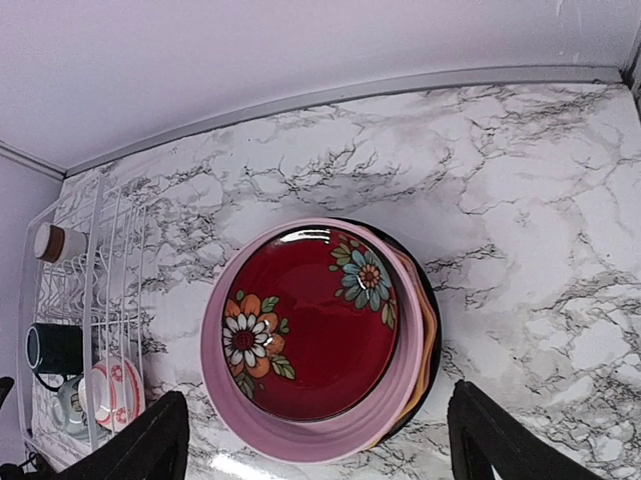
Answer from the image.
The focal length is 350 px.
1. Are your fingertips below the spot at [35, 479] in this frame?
no
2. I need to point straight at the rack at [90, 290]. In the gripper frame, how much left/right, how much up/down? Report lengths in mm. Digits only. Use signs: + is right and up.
-265, -124
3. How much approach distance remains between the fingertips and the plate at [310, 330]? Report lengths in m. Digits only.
0.147
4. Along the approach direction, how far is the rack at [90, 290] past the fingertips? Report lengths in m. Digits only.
0.223
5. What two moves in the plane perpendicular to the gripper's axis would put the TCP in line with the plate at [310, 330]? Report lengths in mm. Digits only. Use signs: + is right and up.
-3, -99
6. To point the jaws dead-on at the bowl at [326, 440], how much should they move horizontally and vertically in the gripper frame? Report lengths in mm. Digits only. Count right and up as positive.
8, -146
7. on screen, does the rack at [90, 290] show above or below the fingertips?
above
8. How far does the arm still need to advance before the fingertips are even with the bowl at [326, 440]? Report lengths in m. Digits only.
0.072
